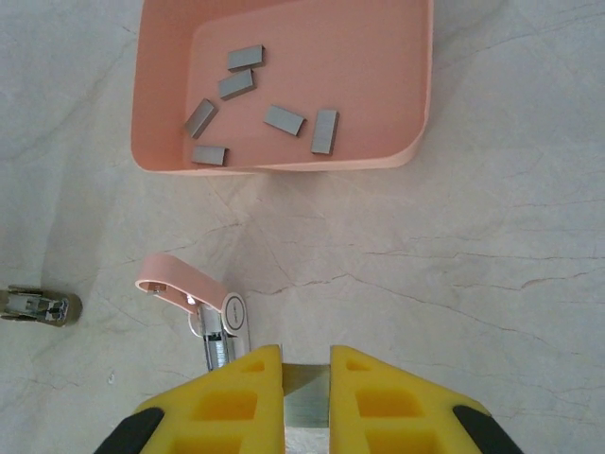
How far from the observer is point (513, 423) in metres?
0.182

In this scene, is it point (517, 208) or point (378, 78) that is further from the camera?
point (378, 78)

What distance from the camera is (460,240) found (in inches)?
7.80

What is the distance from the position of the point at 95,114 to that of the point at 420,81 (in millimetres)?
264

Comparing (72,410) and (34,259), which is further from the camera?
(34,259)

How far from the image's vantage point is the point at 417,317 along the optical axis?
0.203 meters

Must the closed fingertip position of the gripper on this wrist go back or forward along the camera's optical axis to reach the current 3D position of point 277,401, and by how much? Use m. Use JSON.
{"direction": "back", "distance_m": 0.027}

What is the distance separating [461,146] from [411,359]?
0.393 ft

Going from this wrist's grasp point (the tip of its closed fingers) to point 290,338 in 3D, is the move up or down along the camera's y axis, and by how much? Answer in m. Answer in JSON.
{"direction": "down", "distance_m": 0.033}

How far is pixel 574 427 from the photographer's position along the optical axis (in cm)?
17.3

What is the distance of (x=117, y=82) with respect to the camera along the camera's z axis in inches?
12.09

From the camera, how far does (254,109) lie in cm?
25.1

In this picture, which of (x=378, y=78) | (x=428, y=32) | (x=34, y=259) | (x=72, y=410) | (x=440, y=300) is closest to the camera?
(x=428, y=32)

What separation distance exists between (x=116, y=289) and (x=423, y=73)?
0.869ft

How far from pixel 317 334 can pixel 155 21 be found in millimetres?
230

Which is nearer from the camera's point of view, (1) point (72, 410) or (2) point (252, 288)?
(2) point (252, 288)

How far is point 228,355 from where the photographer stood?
230 millimetres

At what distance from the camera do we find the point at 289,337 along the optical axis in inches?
9.10

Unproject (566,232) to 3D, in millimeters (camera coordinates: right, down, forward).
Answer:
(131, 2, 180)

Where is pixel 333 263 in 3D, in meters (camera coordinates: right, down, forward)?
(0.021, 0.021, 0.224)

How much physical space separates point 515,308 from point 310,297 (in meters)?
0.110

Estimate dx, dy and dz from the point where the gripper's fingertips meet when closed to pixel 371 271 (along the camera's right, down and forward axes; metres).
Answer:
(0.041, -0.010, 0.122)

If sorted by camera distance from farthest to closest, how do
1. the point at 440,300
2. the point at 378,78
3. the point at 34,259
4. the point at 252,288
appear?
the point at 34,259, the point at 252,288, the point at 378,78, the point at 440,300

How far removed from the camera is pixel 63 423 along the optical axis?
0.301 meters

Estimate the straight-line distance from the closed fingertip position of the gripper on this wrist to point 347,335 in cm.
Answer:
13.1

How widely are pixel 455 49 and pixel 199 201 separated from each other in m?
0.187

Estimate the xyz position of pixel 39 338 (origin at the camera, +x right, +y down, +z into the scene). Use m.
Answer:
(-0.225, 0.095, 0.320)
